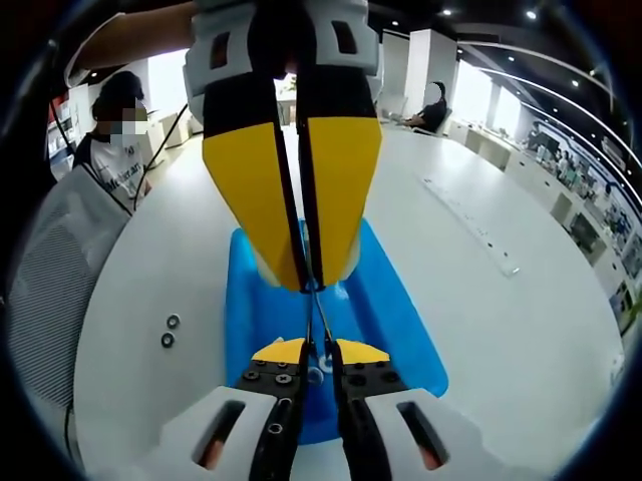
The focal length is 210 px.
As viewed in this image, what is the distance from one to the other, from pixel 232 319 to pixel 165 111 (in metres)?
4.614

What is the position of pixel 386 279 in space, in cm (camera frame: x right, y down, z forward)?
(4.9, 2.6, 15.8)

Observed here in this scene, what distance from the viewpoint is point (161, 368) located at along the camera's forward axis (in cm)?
12.0

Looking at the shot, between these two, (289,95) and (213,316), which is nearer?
(213,316)

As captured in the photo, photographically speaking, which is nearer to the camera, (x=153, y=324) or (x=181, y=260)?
(x=153, y=324)

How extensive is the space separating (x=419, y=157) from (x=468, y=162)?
26.6cm

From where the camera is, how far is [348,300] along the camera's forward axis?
0.621 feet

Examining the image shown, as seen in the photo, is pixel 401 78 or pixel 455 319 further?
pixel 401 78

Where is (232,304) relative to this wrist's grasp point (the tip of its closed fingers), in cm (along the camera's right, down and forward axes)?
(-6.4, -2.3, 0.2)

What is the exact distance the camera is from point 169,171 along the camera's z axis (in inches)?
16.08

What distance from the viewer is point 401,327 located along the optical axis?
136 mm

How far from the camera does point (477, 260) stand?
0.237 m

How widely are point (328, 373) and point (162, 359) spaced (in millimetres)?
147

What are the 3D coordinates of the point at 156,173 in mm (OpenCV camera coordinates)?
(-2320, -998, 2176)

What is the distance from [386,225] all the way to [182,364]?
0.924ft

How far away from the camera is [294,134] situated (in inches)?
23.69

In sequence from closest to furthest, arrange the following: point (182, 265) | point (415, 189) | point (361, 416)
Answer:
1. point (361, 416)
2. point (182, 265)
3. point (415, 189)

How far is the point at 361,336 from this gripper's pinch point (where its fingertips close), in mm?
49

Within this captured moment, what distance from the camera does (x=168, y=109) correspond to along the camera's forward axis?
2604mm

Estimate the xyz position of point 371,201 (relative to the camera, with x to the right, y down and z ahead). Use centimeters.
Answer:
(7.6, -6.7, 31.8)

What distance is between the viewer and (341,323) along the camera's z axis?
0.172m

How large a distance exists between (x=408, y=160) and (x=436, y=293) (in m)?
0.405

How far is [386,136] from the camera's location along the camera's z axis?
0.663m

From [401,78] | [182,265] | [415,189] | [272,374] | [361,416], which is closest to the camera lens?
[361,416]

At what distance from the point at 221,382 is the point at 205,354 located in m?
0.029

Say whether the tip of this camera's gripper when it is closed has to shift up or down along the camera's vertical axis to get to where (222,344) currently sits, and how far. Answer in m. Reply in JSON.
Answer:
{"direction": "down", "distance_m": 0.021}

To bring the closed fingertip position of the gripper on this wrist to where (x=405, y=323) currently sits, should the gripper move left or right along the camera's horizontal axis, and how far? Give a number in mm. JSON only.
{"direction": "right", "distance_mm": 53}
